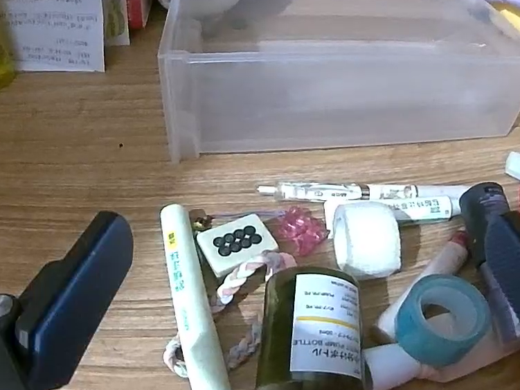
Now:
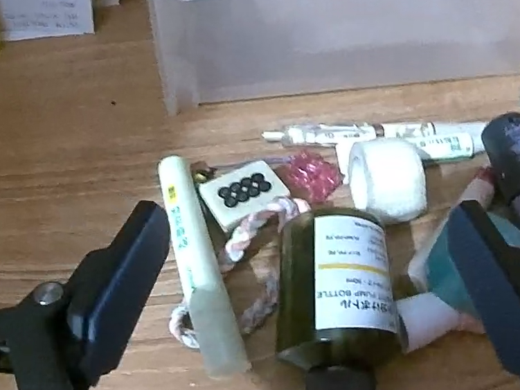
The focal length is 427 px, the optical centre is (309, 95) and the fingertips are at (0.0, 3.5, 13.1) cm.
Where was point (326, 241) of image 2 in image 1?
[304, 296]
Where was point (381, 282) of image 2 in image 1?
[351, 334]
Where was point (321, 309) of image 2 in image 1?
[296, 355]
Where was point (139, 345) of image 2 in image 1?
[134, 371]
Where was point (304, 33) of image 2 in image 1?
[301, 93]
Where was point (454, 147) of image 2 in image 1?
[434, 210]
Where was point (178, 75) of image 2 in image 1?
[182, 125]
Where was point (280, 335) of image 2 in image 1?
[260, 373]
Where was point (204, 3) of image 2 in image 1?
[208, 65]
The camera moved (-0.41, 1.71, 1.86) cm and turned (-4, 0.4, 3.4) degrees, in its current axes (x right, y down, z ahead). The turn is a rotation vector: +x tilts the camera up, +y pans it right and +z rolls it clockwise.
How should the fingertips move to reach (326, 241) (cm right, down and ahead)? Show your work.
In image 1: (304, 296)
Lens distortion: too large to triangulate
Estimated depth: about 13.7 cm
Right of the camera: about 0.6 cm
Down from the camera: about 4.9 cm
Offset = (right, down, depth) - fingertips = (0.6, 4.9, 13.7) - (0.0, 3.5, 13.1) = (0.6, 1.4, 0.6) cm
Between the fingers? maybe
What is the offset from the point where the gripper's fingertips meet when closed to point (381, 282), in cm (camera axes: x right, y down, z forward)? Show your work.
In image 1: (351, 334)
Lens distortion: too large to triangulate
Estimated depth: about 12.9 cm
Right of the camera: about 2.4 cm
Down from the camera: about 6.1 cm
Offset = (right, down, depth) - fingertips = (2.4, 6.1, 12.9) - (0.0, 3.5, 13.1) = (2.4, 2.6, -0.2) cm
Between the fingers? no
